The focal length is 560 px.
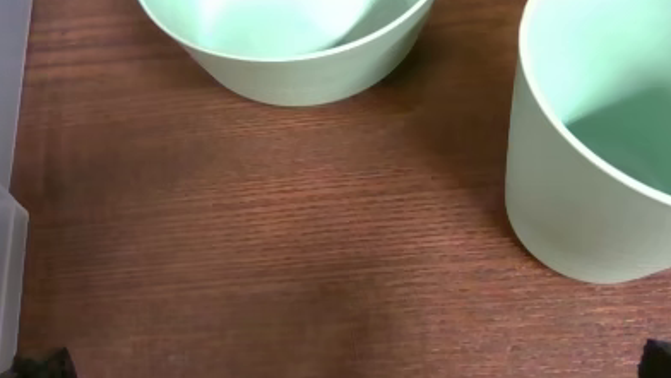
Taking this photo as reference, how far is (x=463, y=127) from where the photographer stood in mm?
210

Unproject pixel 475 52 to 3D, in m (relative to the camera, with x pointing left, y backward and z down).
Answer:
(-0.057, -0.224, -0.056)

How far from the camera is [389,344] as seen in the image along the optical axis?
180 millimetres

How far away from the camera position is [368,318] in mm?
184

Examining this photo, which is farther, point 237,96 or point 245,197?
point 237,96

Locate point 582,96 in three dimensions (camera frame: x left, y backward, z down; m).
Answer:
(-0.081, -0.178, -0.030)

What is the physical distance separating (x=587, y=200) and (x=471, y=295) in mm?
71

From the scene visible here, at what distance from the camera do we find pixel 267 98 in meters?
0.211

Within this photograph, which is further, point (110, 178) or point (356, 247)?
point (110, 178)

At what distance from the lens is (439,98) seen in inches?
8.54

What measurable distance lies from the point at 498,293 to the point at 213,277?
9.7 centimetres

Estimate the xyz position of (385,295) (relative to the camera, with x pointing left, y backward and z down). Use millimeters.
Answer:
(-17, -187, 35)

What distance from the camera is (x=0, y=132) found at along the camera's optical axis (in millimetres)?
226

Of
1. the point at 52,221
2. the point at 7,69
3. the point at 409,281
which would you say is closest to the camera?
the point at 409,281

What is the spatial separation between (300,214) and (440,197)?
0.167 feet

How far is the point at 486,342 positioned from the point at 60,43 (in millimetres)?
219

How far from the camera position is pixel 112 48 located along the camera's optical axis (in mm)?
245

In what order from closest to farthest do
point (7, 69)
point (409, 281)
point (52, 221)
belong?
1. point (409, 281)
2. point (52, 221)
3. point (7, 69)

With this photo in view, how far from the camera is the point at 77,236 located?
20.8 cm

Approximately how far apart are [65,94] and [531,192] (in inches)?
7.64

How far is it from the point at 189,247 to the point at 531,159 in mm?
124

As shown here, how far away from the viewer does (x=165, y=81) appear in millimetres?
234
